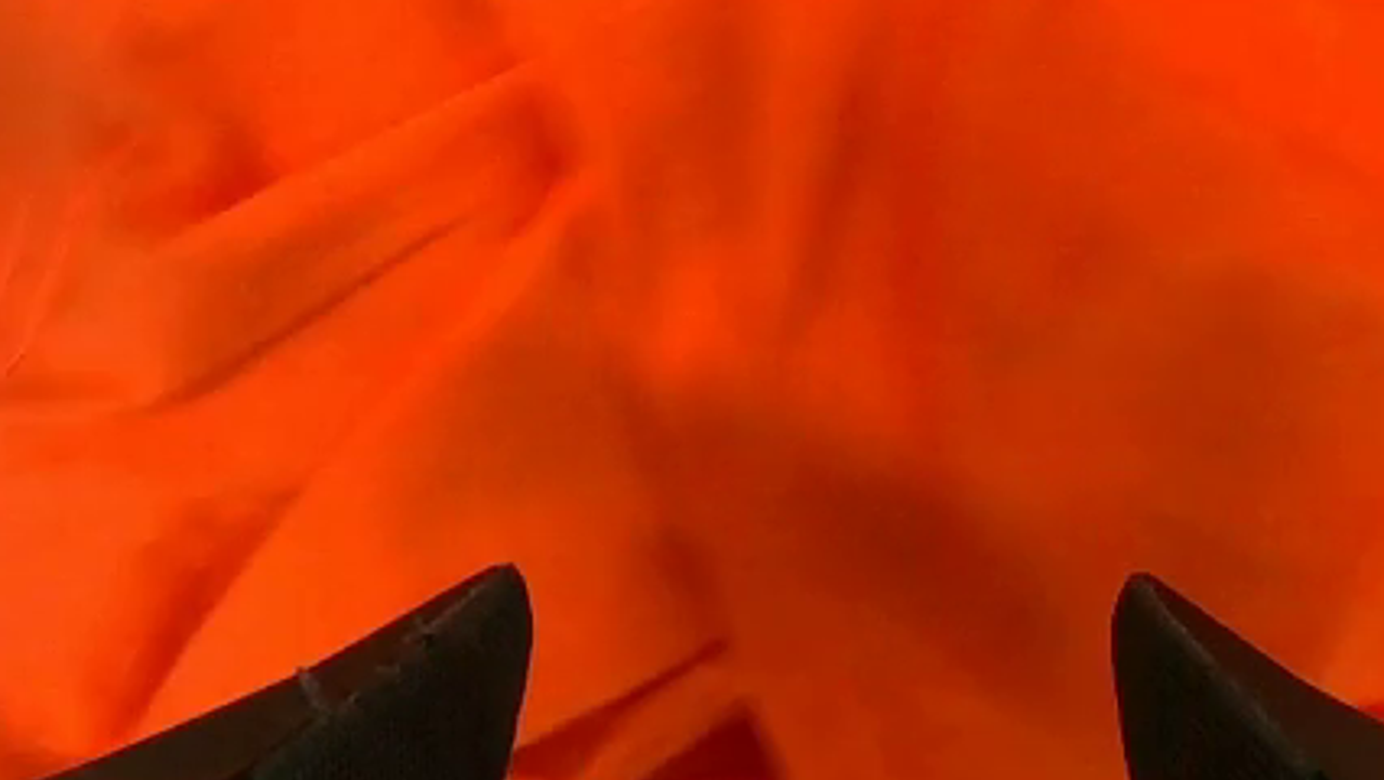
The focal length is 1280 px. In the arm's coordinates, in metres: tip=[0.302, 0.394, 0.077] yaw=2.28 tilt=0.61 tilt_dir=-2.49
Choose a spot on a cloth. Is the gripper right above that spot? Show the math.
Cloth: pixel (755, 160)
Where the gripper would land: (818, 517)
Offset right in the image ~ -0.008 m
Offset up in the image ~ 0.049 m
Image right, in the arm's axes = (cos(yaw), sin(yaw)) = (cos(2.28), sin(2.28)) = (-0.651, 0.759)
Image up, in the arm's axes = (-sin(yaw), cos(yaw)) = (-0.759, -0.651)
Move = offset right * image right + offset up * image up = -0.008 * (-0.651, 0.759) + 0.049 * (-0.759, -0.651) = (-0.032, -0.038) m
Target = tip + move = (0.302, 0.394) + (-0.032, -0.038) = (0.270, 0.356) m
Distance to move = sqrt((-0.032)**2 + (-0.038)**2) = 0.050 m
Lined up (within 0.02 m)? 0.050 >= 0.02, so no
